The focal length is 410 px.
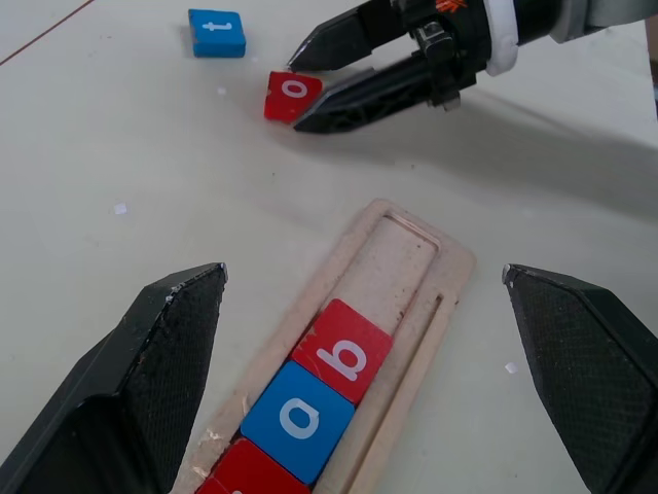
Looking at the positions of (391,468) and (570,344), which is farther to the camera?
(391,468)

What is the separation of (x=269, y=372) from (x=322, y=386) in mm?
20

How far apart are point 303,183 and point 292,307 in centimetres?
6.6

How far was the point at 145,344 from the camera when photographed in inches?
2.55

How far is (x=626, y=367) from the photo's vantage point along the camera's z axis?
0.062 metres

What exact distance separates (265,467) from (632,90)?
1.250 feet

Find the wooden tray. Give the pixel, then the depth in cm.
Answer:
[403, 246], 19.4 cm

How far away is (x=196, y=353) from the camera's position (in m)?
0.084

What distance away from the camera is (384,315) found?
0.175m

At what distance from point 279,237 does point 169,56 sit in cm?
13.1

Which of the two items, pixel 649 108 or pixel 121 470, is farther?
pixel 649 108

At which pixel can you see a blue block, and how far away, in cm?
(299, 420), 14.2 cm

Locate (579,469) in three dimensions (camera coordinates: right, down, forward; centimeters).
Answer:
(4.6, 4.1, 7.3)

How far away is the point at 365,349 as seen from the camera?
0.523 ft

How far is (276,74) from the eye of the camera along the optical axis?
0.227 metres

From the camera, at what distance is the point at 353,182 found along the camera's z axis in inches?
8.15

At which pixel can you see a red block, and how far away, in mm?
[248, 477], 130 mm

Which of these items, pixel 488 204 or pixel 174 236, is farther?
pixel 488 204

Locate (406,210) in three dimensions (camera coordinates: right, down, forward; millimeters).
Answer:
(40, -19, 205)

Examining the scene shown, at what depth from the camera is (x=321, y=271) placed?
0.177m
